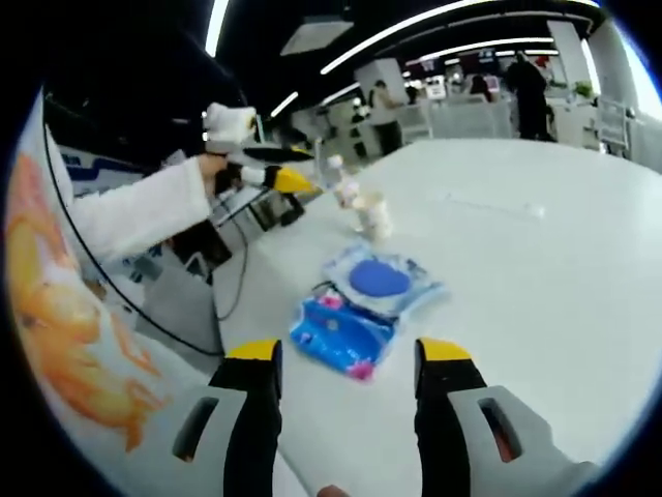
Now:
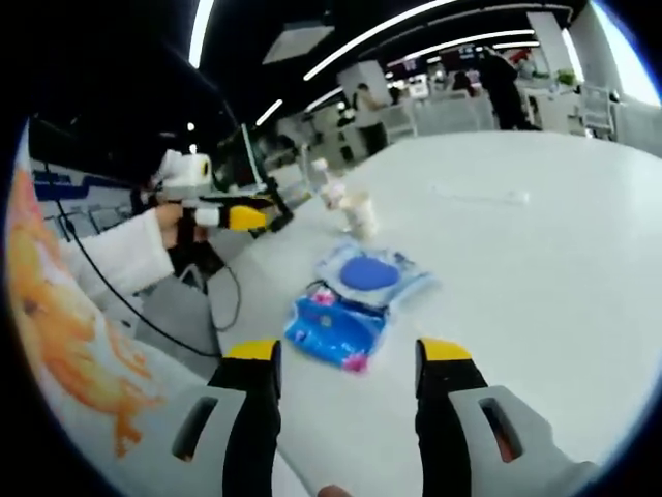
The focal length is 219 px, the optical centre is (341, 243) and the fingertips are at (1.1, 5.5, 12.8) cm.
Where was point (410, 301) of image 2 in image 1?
[421, 312]
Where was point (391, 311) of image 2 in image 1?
[401, 321]
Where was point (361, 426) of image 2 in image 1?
[363, 433]
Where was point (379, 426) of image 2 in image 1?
[380, 434]
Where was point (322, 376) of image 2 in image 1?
[326, 381]
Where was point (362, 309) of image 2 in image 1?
[371, 316]
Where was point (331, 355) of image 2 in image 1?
[336, 361]
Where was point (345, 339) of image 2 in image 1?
[351, 345]
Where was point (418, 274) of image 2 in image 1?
[430, 284]
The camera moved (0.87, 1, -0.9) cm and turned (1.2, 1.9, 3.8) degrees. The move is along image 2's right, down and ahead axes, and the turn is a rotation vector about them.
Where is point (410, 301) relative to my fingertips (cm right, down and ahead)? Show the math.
Same point in image 1: (421, 312)
Lens distortion: small
Without the rotation = (421, 312) rotated by (-1.2, -1.9, -3.8) degrees = (418, 311)
Parallax in y = 311 - 301 = 10 px
Pixels from centre = 311 - 243 = 68 px
Depth = (focal length * move down - pixels from centre * move ahead) / parallax = (219 * 1 - 68 * (-0.9)) / 10 = (219 - (-61.2)) / 10 = 280.2 / 10 = 28.0 cm
Right of the camera: about 9.3 cm
Down from the camera: about 8.0 cm
Offset = (right, down, depth) - fingertips = (9.3, 8.0, 28.0) - (1.1, 5.5, 12.8) = (8.2, 2.5, 15.2) cm
Between the fingers? no
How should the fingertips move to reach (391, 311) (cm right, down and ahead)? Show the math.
Same point in image 1: (401, 321)
Lens distortion: too large to triangulate
Depth by eye: about 24.1 cm
Right of the camera: about 5.7 cm
Down from the camera: about 7.9 cm
Offset = (right, down, depth) - fingertips = (5.7, 7.9, 24.1) - (1.1, 5.5, 12.8) = (4.6, 2.4, 11.3) cm
Between the fingers? no
